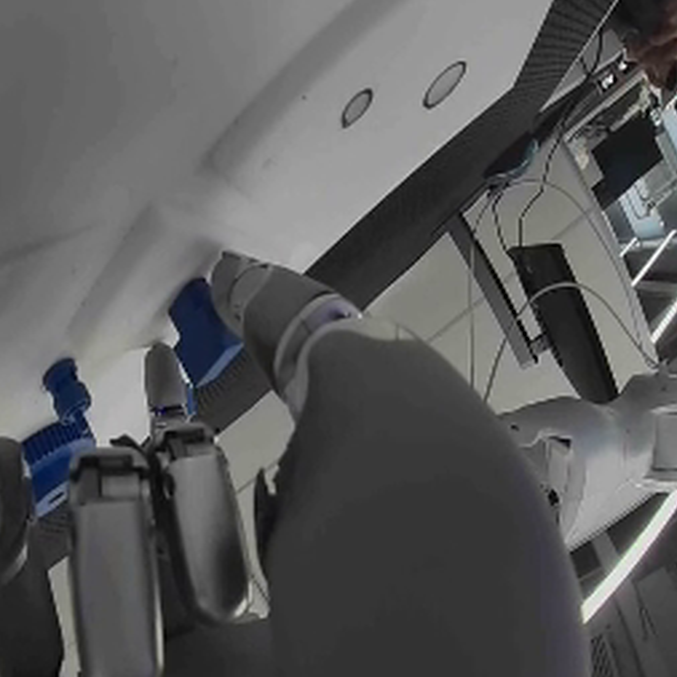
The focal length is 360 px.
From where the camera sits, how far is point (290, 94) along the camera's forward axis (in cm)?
9.1

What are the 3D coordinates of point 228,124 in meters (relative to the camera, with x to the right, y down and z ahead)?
(-0.027, -0.046, 0.088)

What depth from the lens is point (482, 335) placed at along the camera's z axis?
137.1cm

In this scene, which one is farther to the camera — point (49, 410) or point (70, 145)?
point (49, 410)

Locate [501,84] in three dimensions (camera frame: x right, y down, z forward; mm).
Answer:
(101, -122, 194)

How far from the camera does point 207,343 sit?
0.120 m

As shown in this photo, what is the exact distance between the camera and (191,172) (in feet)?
0.297

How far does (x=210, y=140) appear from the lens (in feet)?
0.285

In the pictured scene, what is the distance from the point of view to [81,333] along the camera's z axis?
10.3 centimetres

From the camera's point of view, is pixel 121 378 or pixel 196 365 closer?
pixel 196 365

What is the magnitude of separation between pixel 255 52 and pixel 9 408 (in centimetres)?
12.1

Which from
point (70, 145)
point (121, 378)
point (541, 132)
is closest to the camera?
point (70, 145)

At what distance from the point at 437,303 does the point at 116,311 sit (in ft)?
4.508

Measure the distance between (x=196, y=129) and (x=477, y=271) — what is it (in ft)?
2.773

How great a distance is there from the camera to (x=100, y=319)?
4.19 inches

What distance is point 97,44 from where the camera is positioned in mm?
45

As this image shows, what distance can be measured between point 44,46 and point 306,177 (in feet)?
0.338

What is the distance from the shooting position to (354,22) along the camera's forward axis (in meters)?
0.085

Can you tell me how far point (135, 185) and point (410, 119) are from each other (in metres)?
0.120

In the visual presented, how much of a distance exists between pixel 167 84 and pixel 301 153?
0.192 ft

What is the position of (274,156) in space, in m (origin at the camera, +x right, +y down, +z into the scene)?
(-0.018, -0.045, 0.107)

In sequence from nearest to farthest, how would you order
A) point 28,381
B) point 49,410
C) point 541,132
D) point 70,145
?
1. point 70,145
2. point 28,381
3. point 49,410
4. point 541,132
